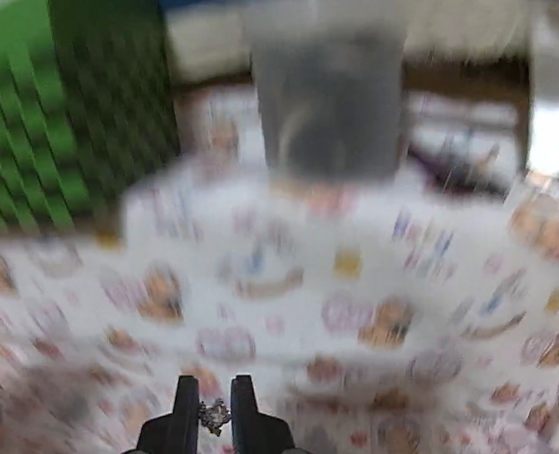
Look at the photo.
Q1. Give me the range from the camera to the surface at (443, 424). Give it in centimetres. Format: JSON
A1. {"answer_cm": 20.6}

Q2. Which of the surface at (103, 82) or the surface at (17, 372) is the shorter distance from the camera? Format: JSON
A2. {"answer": "surface at (103, 82)"}

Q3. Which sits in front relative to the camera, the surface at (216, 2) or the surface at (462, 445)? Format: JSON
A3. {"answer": "surface at (462, 445)"}

